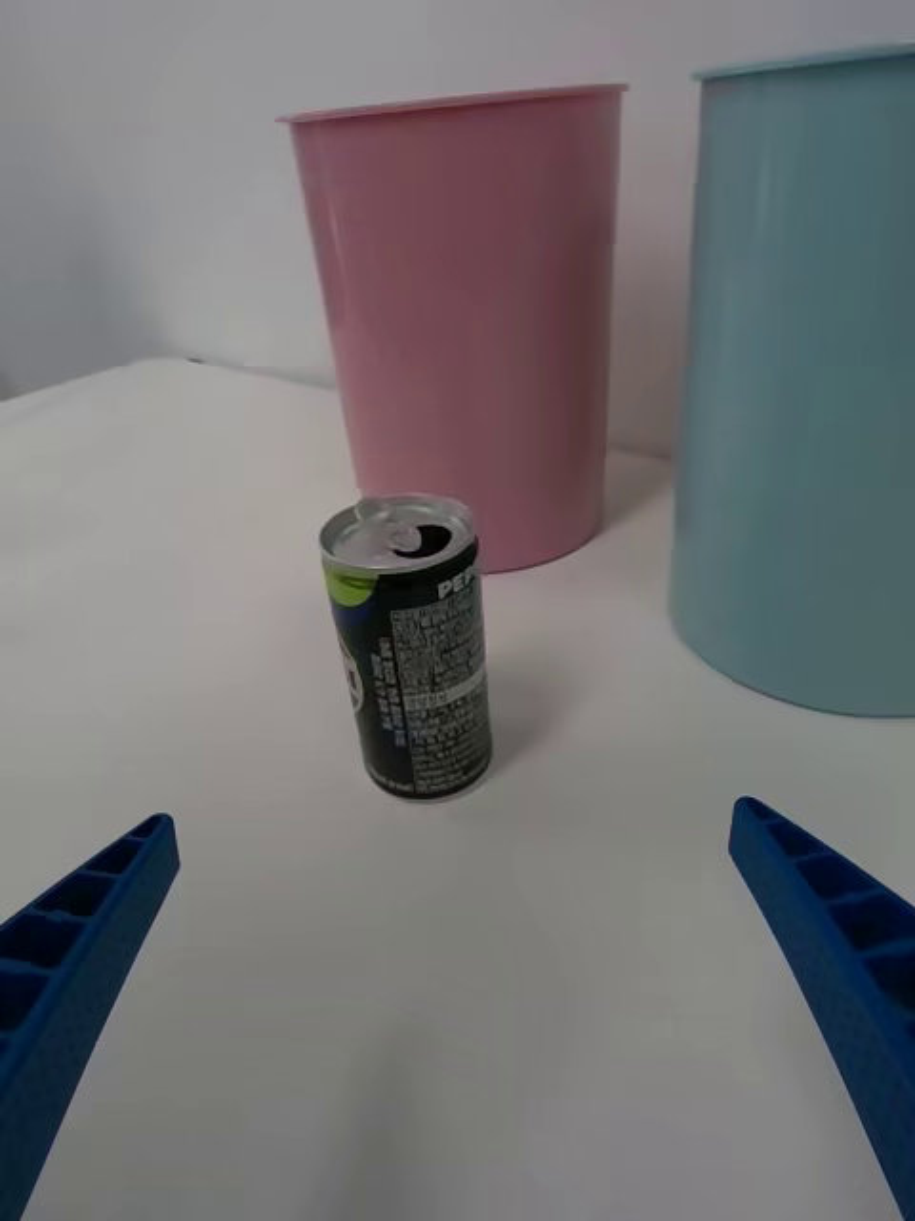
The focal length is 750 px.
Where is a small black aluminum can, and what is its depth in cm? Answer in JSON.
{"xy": [410, 651], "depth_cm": 24.3}
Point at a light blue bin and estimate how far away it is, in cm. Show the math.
Location: (811, 382)
Endpoints: (792, 62), (792, 703)
Apparent size = 703 - 62 = 641 px
Real size ≈ 21.9 cm
Depth = focal length · real size / apparent size = 750 · 21.9 / 641 = 25.6 cm
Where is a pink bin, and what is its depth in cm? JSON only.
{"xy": [469, 315], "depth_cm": 34.1}
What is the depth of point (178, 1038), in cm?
21.6
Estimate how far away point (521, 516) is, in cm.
40.2
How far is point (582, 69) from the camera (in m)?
0.44
